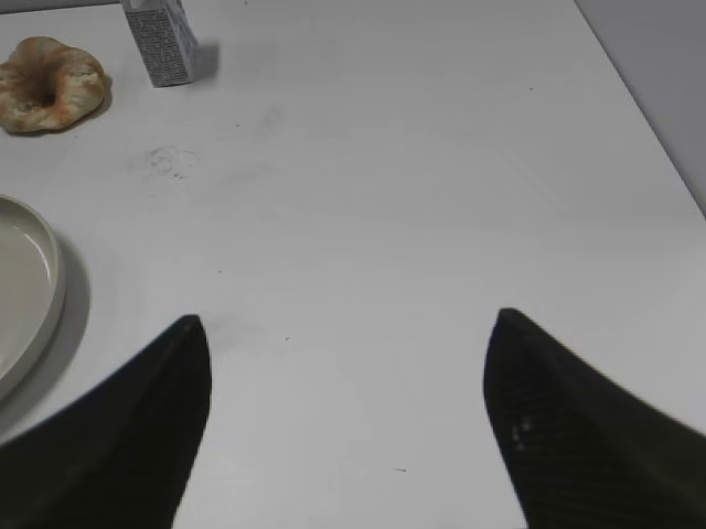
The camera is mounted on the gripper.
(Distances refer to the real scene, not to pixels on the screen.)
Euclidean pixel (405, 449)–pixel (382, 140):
10.4 inches
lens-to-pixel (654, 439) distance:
2.9 inches
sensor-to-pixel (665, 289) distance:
14.6 inches
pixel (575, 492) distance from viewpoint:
3.3 inches
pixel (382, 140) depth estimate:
18.8 inches
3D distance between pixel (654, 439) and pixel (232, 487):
11.3 inches
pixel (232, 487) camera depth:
12.3 inches
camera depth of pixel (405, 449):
12.5 inches
